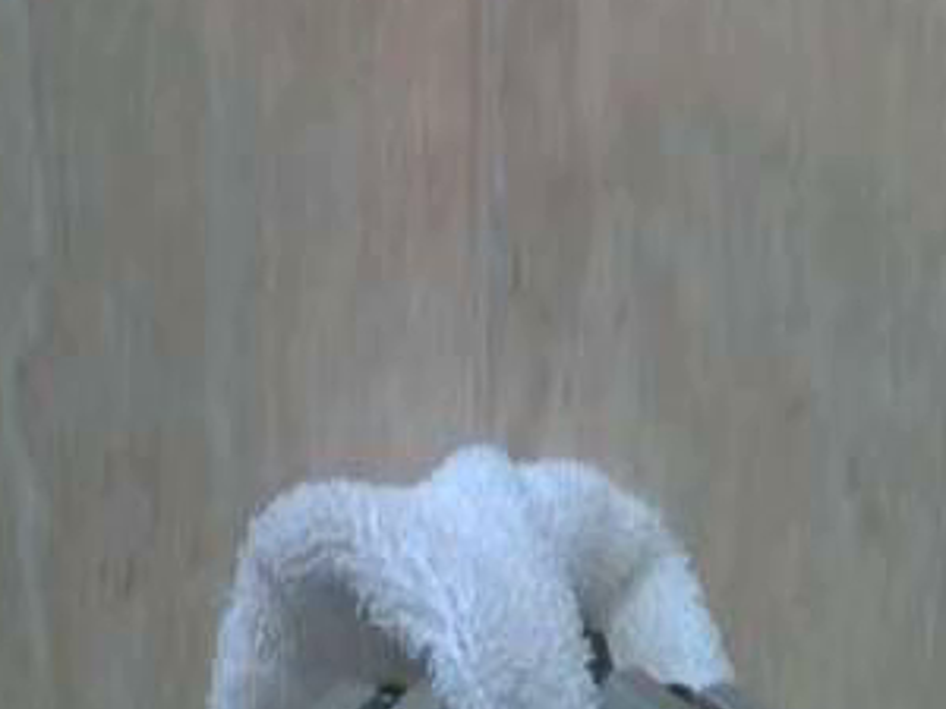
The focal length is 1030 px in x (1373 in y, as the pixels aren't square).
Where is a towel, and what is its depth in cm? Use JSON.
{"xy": [468, 581], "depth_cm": 16.0}
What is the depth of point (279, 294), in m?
0.247
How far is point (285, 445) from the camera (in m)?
0.249
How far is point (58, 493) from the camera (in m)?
0.252
